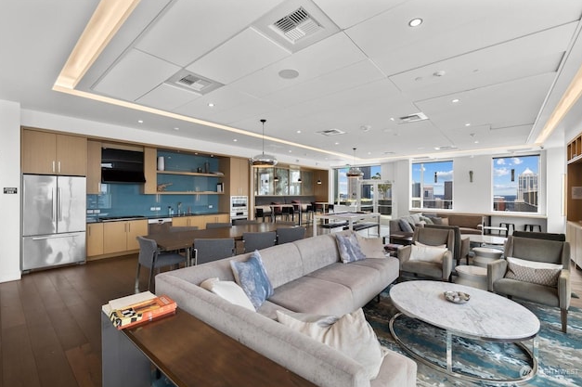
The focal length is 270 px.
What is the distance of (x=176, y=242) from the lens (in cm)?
363

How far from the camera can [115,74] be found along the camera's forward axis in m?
3.25

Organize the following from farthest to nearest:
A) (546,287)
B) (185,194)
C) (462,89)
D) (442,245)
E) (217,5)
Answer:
(185,194) → (442,245) → (462,89) → (546,287) → (217,5)

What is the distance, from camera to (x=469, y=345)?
2.53m

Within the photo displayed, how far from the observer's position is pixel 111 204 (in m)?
6.25

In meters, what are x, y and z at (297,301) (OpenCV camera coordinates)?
(0.06, 0.99, 2.46)

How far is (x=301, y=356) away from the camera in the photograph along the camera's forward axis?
42.0 inches

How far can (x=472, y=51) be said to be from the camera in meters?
2.75

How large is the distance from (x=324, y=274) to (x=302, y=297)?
766 mm

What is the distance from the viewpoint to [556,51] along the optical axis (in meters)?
2.71

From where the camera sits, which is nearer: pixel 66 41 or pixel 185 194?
pixel 66 41

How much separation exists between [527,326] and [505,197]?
8875 mm

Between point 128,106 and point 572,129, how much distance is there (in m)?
8.57

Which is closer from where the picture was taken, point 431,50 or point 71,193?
point 431,50

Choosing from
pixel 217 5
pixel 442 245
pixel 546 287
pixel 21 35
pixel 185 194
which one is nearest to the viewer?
pixel 217 5

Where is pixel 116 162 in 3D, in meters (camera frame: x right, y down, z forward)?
(-4.06, -0.71, 6.20)

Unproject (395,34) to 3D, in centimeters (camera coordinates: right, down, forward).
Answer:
(96, -146, 244)

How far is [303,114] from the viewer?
5.05m

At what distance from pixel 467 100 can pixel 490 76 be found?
2.95ft

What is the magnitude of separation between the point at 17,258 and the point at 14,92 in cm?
260

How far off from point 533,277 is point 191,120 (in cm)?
592

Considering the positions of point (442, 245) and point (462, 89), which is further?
point (442, 245)

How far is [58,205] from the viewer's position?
498cm
